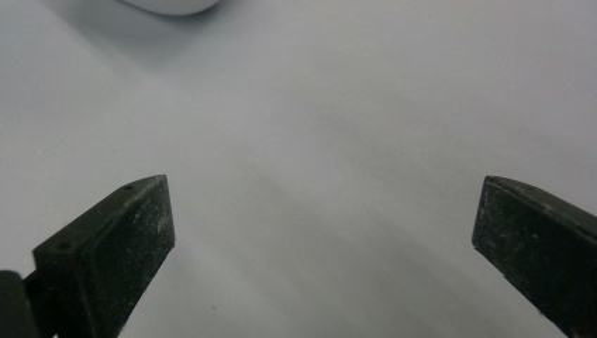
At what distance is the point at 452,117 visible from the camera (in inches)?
5.72

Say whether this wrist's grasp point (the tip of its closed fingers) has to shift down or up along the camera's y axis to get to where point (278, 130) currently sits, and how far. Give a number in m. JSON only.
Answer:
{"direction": "up", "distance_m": 0.025}

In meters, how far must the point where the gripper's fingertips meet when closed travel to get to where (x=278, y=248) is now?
0.033

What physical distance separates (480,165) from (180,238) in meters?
0.134

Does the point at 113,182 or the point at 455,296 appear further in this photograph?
the point at 113,182

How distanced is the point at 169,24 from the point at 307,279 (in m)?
0.175

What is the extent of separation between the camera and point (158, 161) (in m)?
0.147

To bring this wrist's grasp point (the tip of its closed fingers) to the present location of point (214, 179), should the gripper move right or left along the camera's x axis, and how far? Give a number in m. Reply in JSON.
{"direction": "left", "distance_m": 0.047}

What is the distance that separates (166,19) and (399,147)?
16.6 cm

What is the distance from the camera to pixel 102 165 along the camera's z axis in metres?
0.148

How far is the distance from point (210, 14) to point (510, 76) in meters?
0.175

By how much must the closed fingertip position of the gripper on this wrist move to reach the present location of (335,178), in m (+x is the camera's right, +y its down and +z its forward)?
(0.008, -0.002, 0.024)

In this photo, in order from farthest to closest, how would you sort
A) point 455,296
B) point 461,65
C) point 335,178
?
point 461,65 > point 335,178 > point 455,296

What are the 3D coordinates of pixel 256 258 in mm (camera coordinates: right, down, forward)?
(-17, 36, 123)

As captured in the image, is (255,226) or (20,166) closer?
(255,226)

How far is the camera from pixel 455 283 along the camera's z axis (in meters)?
0.114

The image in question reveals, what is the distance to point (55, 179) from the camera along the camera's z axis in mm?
147

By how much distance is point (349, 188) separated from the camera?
134 mm

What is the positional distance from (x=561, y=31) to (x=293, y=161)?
162 mm

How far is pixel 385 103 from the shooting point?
0.152m

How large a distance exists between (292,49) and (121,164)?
0.108 meters

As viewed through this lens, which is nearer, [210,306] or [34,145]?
[210,306]

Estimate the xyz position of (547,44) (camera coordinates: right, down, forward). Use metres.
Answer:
(0.132, -0.066, 0.161)

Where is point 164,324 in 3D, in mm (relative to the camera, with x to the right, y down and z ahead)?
(-51, 59, 115)

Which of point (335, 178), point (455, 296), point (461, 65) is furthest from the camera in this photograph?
point (461, 65)

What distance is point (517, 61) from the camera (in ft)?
0.517

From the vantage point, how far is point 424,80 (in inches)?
6.16
